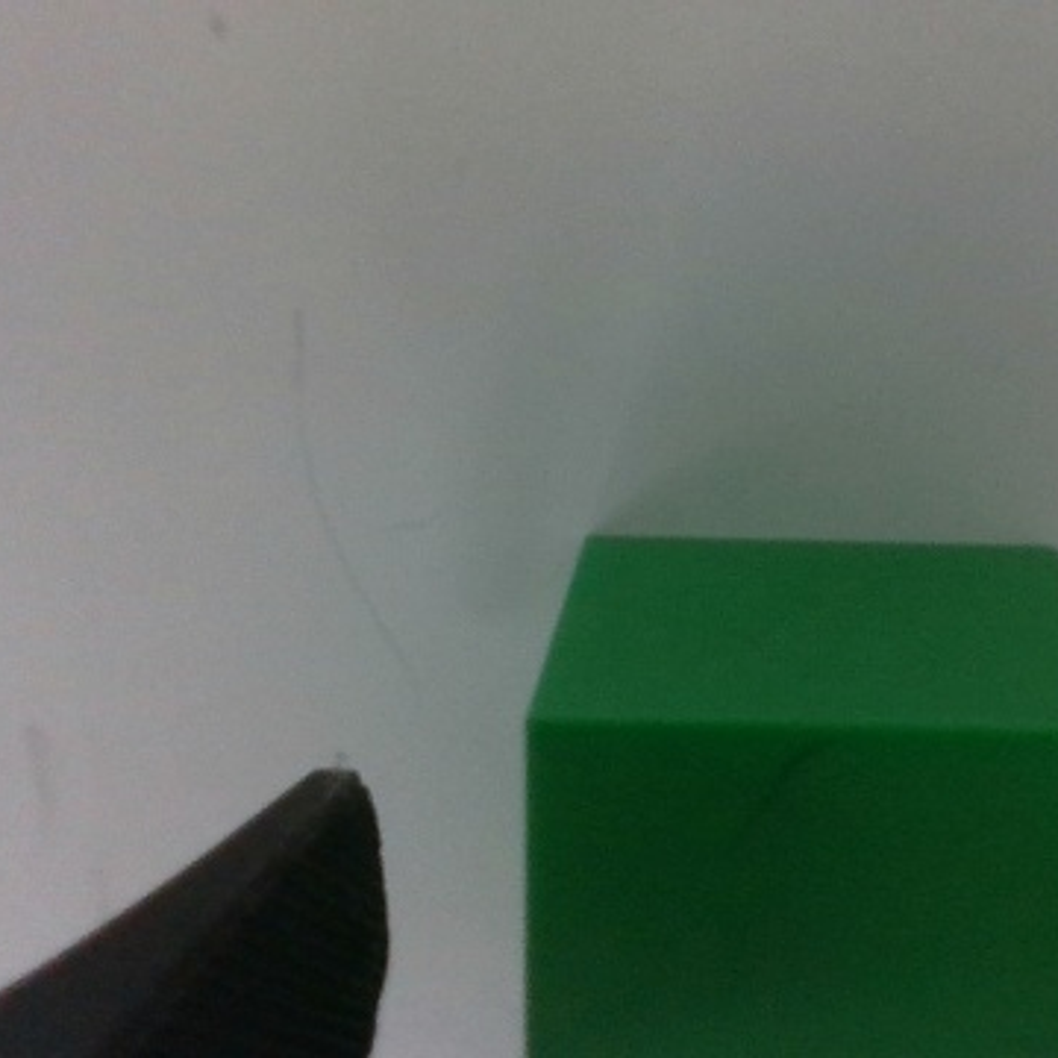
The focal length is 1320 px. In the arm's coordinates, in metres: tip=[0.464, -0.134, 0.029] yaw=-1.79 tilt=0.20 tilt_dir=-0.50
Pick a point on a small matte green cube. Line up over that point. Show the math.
Small matte green cube: at (877, 794)
Where the gripper would land: (776, 894)
Offset right in the image ≈ 0.004 m
Offset up in the image ≈ 0.017 m
Image right, in the arm's axes = (cos(yaw), sin(yaw)) = (cos(-1.79), sin(-1.79)) = (-0.217, -0.976)
Image up, in the arm's axes = (-sin(yaw), cos(yaw)) = (0.976, -0.217)
Move = offset right × image right + offset up × image up = 0.004 × (-0.217, -0.976) + 0.017 × (0.976, -0.217) = (0.016, -0.008) m
Goal = tip + move = (0.464, -0.134) + (0.016, -0.008) = (0.480, -0.142) m
Length of the move = √(0.016² + (-0.008)²) = 0.018 m
Already lined up (within 0.02 m)? 0.018 < 0.02, so yes
